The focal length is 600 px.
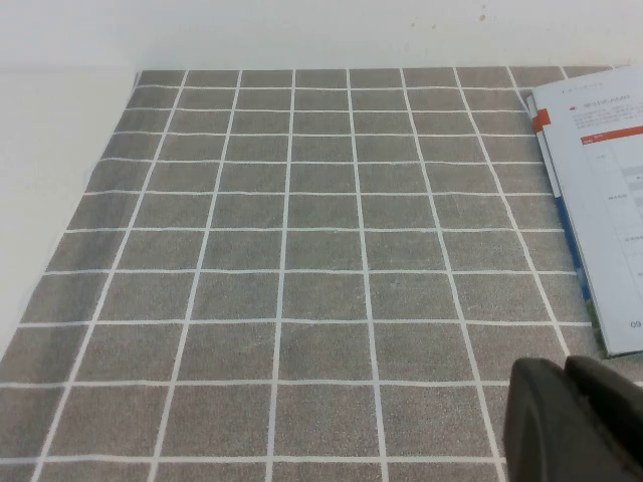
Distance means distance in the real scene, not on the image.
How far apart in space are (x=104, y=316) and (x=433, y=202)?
22.3cm

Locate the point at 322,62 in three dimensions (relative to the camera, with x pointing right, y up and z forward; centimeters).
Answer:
(0.4, 17.7, 57.8)

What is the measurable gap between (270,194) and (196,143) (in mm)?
94

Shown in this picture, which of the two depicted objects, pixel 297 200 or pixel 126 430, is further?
pixel 297 200

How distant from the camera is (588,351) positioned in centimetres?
31.6

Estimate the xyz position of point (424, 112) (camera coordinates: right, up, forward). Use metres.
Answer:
(0.090, 0.115, 0.513)

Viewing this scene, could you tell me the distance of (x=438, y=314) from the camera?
336 mm

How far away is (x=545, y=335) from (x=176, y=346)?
0.20m

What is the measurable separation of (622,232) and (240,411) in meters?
0.27

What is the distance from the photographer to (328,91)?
543mm

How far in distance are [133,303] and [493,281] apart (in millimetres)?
208

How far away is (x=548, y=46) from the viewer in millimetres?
568

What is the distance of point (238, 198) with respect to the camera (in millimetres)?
421

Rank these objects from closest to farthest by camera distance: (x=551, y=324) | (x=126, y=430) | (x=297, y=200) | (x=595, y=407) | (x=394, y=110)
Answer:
(x=595, y=407)
(x=126, y=430)
(x=551, y=324)
(x=297, y=200)
(x=394, y=110)

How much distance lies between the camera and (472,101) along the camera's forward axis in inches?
20.75

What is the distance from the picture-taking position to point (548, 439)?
8.2 centimetres

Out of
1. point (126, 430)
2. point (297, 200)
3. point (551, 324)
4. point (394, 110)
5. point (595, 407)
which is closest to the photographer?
point (595, 407)

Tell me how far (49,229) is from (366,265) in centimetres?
20.5

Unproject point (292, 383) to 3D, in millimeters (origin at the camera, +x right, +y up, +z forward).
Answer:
(-12, -67, 301)

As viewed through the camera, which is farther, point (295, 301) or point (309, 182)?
point (309, 182)

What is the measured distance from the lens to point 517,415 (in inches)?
4.20

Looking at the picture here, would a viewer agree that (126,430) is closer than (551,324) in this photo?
Yes

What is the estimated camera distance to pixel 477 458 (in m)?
0.27
